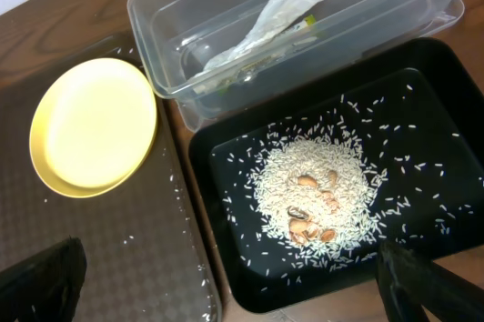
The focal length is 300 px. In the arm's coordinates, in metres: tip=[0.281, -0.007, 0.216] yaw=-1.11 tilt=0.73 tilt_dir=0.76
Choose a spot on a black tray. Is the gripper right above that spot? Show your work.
Black tray: pixel (444, 106)
Where the gripper would land: (281, 245)
Error right in the picture ≈ 0.166 m
Error up in the picture ≈ 0.135 m
Picture right, in the arm's axes = (cos(yaw), sin(yaw)) = (cos(-1.11), sin(-1.11)) = (0.445, -0.896)
Picture up, in the arm's axes = (-sin(yaw), cos(yaw)) = (0.896, 0.445)
Move = error right × picture right + error up × picture up = 0.166 × (0.445, -0.896) + 0.135 × (0.896, 0.445) = (0.195, -0.089) m
New position = tip + move = (0.281, -0.007) + (0.195, -0.089) = (0.476, -0.096) m
Distance to move = √(0.195² + (-0.089)²) = 0.214 m
Lined up (within 0.02 m)? 0.214 ≥ 0.02, so no
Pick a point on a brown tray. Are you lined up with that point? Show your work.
Brown tray: pixel (149, 284)
Where the gripper would land: (281, 245)
Error right in the picture ≈ -0.146 m
Error up in the picture ≈ -0.044 m
Picture right, in the arm's axes = (cos(yaw), sin(yaw)) = (cos(-1.11), sin(-1.11)) = (0.445, -0.896)
Picture up, in the arm's axes = (-sin(yaw), cos(yaw)) = (0.896, 0.445)
Move = error right × picture right + error up × picture up = -0.146 × (0.445, -0.896) + (-0.044) × (0.896, 0.445) = (-0.104, 0.111) m
New position = tip + move = (0.281, -0.007) + (-0.104, 0.111) = (0.177, 0.104) m
Distance to move = √((-0.104)² + 0.111²) = 0.152 m
Lined up (within 0.02 m)? 0.152 ≥ 0.02, so no
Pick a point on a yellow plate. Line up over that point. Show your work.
Yellow plate: pixel (95, 118)
Where the gripper would land: (281, 245)
Error right in the picture ≈ -0.237 m
Error up in the picture ≈ 0.158 m
Picture right, in the arm's axes = (cos(yaw), sin(yaw)) = (cos(-1.11), sin(-1.11)) = (0.445, -0.896)
Picture up, in the arm's axes = (-sin(yaw), cos(yaw)) = (0.896, 0.445)
Move = error right × picture right + error up × picture up = -0.237 × (0.445, -0.896) + 0.158 × (0.896, 0.445) = (0.036, 0.283) m
New position = tip + move = (0.281, -0.007) + (0.036, 0.283) = (0.317, 0.276) m
Distance to move = √(0.036² + 0.283²) = 0.285 m
Lined up already (within 0.02 m)? 0.285 ≥ 0.02, so no
